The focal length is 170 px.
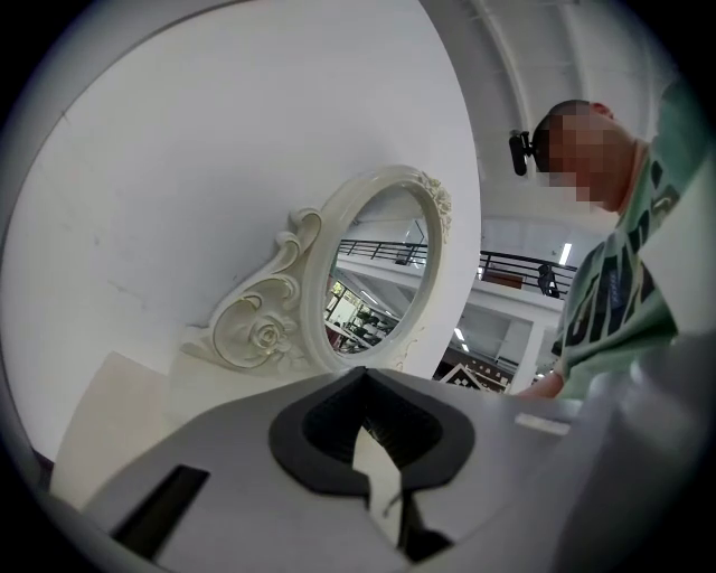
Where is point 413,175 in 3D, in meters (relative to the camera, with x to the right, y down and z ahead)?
(0.150, -0.315, 0.421)

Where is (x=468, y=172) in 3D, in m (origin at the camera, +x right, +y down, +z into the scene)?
(0.664, -0.696, 0.827)

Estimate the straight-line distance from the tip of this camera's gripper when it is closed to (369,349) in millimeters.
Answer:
474

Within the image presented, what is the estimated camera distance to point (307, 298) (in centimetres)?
30.8

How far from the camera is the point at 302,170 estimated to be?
286 mm

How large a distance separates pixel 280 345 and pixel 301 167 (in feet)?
1.155

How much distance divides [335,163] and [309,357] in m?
0.431

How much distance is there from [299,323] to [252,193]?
256 mm

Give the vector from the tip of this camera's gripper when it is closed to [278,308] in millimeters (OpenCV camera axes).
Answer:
(-156, -12, 174)

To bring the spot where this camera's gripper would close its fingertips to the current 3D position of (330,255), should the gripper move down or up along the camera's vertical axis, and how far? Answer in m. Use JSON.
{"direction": "up", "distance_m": 0.110}

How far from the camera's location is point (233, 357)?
23.9 cm

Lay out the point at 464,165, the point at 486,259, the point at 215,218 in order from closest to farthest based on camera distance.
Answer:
1. the point at 215,218
2. the point at 464,165
3. the point at 486,259

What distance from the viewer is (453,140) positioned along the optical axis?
0.641 metres

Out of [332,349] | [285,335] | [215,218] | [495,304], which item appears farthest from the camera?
[495,304]

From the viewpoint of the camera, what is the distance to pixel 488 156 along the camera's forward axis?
323.9cm

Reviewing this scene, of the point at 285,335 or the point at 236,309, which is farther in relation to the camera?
the point at 285,335

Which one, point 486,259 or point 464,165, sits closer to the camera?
point 464,165

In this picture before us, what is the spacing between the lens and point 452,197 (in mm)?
689

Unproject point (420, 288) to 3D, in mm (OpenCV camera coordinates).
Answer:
(247, 12, 681)

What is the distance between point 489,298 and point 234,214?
3.650 metres

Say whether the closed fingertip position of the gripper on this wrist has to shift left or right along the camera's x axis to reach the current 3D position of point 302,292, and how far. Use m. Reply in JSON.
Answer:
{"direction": "left", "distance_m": 0.115}

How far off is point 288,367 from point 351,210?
0.355 m

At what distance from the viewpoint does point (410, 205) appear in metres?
0.518

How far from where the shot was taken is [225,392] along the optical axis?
0.237m

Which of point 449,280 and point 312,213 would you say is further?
point 449,280

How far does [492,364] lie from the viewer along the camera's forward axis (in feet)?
17.508

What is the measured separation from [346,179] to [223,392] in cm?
51.2
